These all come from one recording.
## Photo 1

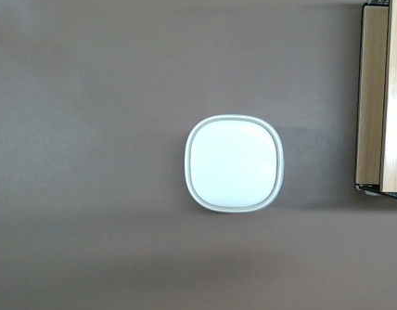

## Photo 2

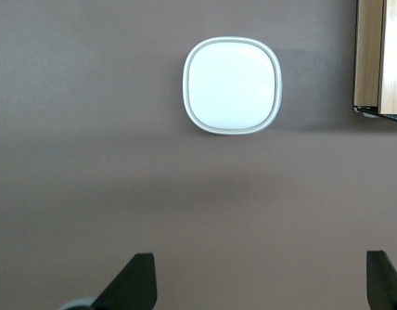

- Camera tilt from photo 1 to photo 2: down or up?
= down
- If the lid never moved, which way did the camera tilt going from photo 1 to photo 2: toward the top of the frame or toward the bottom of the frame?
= toward the bottom of the frame
